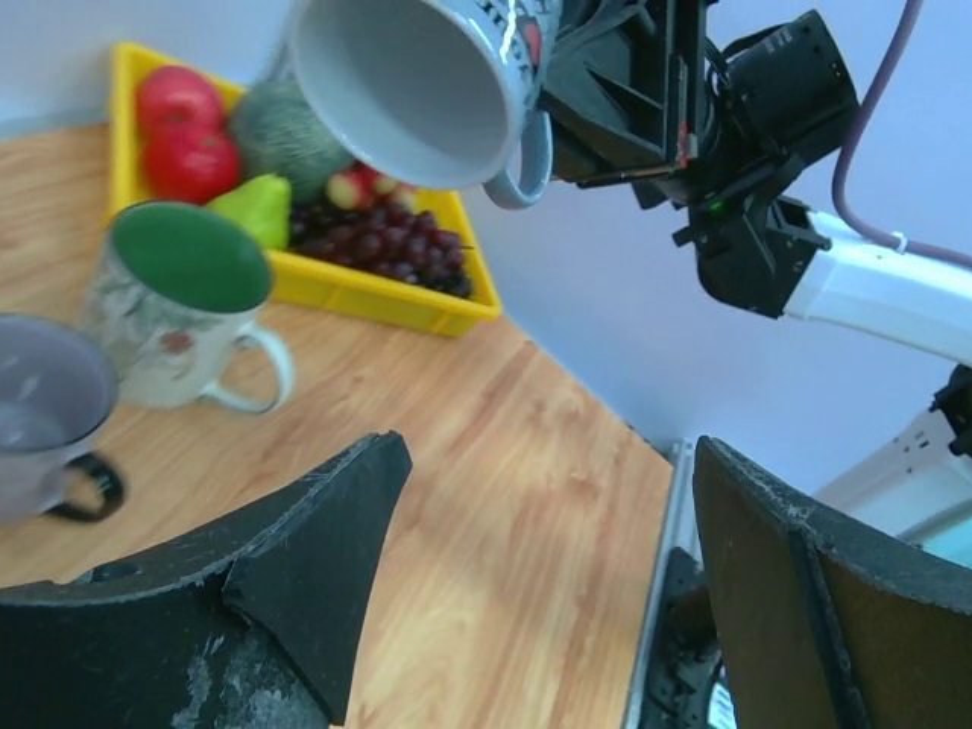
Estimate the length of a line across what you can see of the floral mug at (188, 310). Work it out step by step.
Real span ≈ 14.1 cm
Endpoints: (183, 404), (195, 207)
Apparent span = √((195 − 183)² + (404 − 207)²) = 197 px
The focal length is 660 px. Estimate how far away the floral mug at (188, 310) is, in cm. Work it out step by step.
Distance = focal length × real span ÷ apparent span = 660 × 14.1 ÷ 197 = 47.2 cm
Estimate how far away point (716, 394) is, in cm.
89.8
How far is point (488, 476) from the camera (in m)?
0.65
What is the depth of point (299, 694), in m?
0.09
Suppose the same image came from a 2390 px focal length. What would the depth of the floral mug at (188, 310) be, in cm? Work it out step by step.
Distance = focal length × real span ÷ apparent span = 2390 × 14.1 ÷ 197 = 171.1 cm
